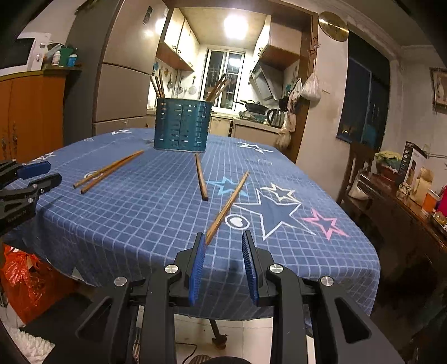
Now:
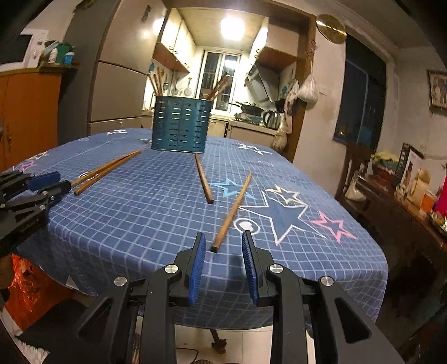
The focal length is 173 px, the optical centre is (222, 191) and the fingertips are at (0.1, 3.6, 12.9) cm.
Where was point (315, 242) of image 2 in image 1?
[304, 238]
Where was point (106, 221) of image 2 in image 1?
[110, 216]
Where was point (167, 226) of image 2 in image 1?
[163, 220]
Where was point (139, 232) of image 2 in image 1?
[138, 226]
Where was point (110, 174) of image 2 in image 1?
[114, 173]
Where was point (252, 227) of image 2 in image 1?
[242, 223]
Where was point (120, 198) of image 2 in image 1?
[123, 196]
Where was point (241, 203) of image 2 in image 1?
[235, 200]
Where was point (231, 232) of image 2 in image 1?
[222, 227]
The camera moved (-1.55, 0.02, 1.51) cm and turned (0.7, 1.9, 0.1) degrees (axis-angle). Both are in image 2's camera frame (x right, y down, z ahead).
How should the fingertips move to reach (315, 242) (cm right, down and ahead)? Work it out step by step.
Same point in image 1: (304, 238)
Lens distortion: too large to triangulate
Depth by eye ≈ 16.4 cm
Right of the camera ≈ 10.3 cm
Down from the camera ≈ 5.7 cm
Offset = (right, down, depth) - fingertips = (10.3, 5.7, 16.4) - (0.1, 3.6, 12.9) = (10.2, 2.1, 3.5) cm
Between the fingers? no
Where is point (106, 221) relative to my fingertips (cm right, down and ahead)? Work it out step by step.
Same point in image 1: (110, 216)
Lens distortion: too large to triangulate
Depth by eye ≈ 13.8 cm
Right of the camera ≈ -11.2 cm
Down from the camera ≈ 2.9 cm
Offset = (right, down, depth) - fingertips = (-11.2, 2.9, 13.8) - (0.1, 3.6, 12.9) = (-11.3, -0.7, 0.9) cm
Between the fingers? no
